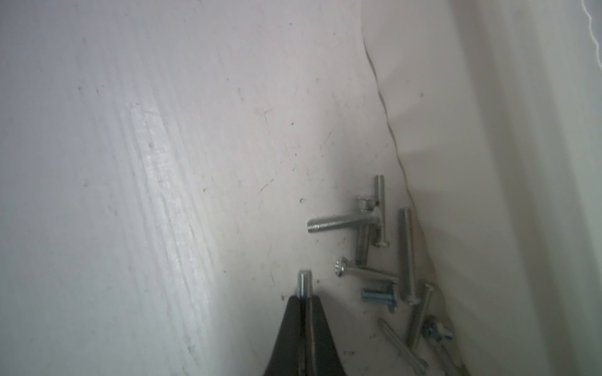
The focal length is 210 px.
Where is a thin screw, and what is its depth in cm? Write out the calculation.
Location: (345, 268)
Opposite edges: (334, 266), (387, 272)
Size in the image = sqrt((387 - 334)^2 + (272 - 266)^2) = 53 px
Actual size ≈ 2.7 cm
Distance from the camera = focal length * actual size / size in the image = 210 * 2.7 / 53 = 10.7 cm
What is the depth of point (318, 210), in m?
0.102
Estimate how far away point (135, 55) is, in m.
0.089
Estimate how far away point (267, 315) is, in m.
0.097
